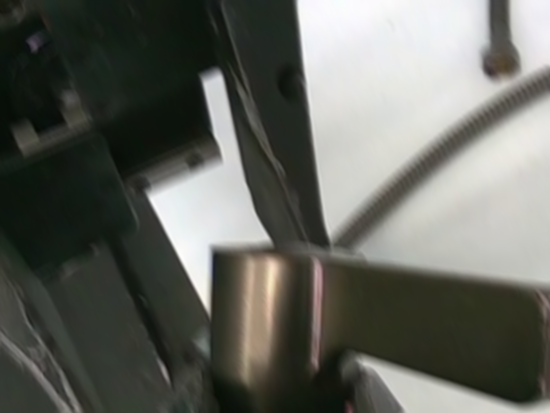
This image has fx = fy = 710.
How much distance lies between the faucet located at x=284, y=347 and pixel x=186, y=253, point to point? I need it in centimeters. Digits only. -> 36.8
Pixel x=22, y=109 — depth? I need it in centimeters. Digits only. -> 20.0
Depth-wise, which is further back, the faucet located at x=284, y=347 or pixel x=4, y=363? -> pixel x=4, y=363
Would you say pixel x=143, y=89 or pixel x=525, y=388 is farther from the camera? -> pixel x=143, y=89
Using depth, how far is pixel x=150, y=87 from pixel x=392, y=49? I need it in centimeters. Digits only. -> 34.5
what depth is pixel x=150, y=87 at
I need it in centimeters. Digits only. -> 20.5
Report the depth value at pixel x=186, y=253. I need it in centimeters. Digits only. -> 48.7
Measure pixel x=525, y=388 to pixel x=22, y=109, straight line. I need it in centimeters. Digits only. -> 15.6
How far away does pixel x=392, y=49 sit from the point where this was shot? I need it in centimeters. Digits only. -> 51.9
